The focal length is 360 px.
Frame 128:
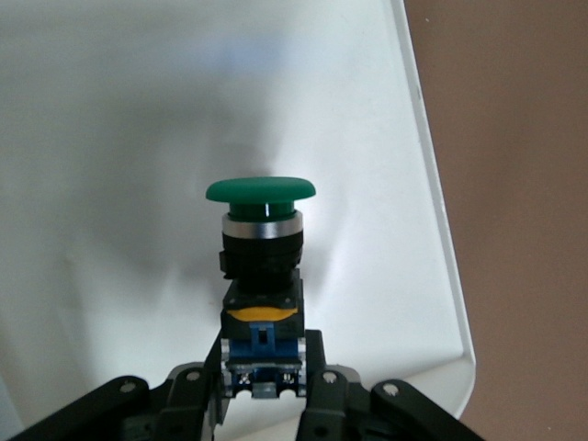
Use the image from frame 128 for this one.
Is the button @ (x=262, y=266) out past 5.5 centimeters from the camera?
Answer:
Yes
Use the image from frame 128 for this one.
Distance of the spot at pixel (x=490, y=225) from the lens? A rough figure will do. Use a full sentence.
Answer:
The spot at pixel (x=490, y=225) is at a depth of 28 centimeters.
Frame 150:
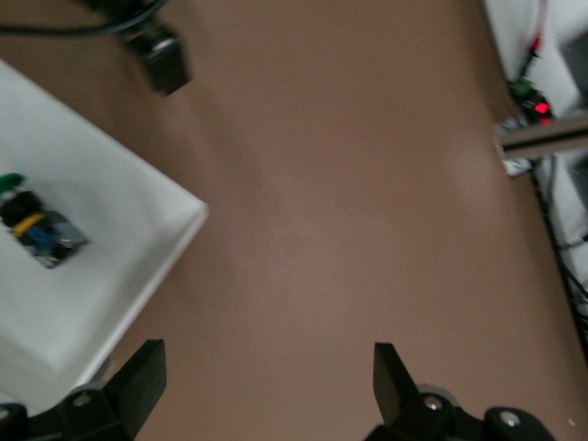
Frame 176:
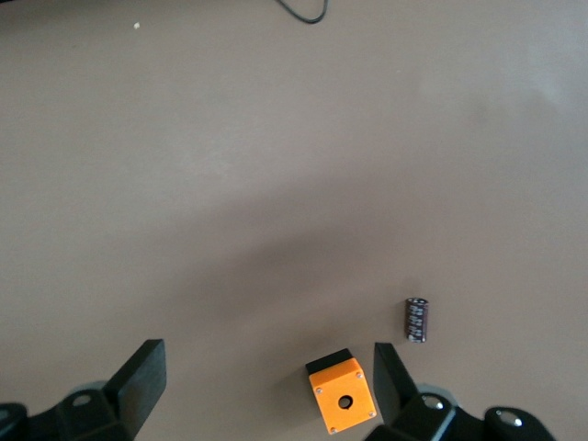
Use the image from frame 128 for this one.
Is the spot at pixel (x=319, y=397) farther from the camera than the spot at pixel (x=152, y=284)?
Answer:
No
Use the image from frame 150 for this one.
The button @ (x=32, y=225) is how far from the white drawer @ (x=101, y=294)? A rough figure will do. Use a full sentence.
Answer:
Measured in 3D, the distance from the white drawer @ (x=101, y=294) to the button @ (x=32, y=225) is 9 centimeters.
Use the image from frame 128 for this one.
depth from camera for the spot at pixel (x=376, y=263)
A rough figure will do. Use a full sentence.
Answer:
Looking through the camera, the spot at pixel (x=376, y=263) is about 21 centimeters away.
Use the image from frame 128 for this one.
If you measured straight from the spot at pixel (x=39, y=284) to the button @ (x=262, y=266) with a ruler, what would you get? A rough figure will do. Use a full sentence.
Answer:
The distance from the spot at pixel (x=39, y=284) to the button @ (x=262, y=266) is 13 centimeters.
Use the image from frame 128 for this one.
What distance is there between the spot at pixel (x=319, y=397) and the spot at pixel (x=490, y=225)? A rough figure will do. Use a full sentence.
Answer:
The spot at pixel (x=319, y=397) and the spot at pixel (x=490, y=225) sit about 24 centimeters from each other.
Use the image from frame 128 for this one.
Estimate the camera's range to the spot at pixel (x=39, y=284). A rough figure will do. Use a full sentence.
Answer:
The spot at pixel (x=39, y=284) sits 18 centimeters from the camera.
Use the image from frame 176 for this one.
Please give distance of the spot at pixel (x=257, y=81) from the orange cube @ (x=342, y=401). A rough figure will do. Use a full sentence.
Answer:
The distance separating the spot at pixel (x=257, y=81) and the orange cube @ (x=342, y=401) is roughly 46 centimeters.
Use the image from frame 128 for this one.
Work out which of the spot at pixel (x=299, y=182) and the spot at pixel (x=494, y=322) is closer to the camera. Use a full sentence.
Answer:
Looking at the spot at pixel (x=299, y=182) and the spot at pixel (x=494, y=322), what sits nearer the lens is the spot at pixel (x=299, y=182).
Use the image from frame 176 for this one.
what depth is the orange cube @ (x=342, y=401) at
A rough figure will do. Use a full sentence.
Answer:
Measured from the camera, the orange cube @ (x=342, y=401) is 49 centimeters away.
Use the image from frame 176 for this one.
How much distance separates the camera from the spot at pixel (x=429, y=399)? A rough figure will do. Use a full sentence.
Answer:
Relative to the camera, the spot at pixel (x=429, y=399) sits at a depth of 11 centimeters.
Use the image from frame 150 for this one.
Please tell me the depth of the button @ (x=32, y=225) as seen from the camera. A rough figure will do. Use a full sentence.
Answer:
The button @ (x=32, y=225) sits 27 centimeters from the camera.
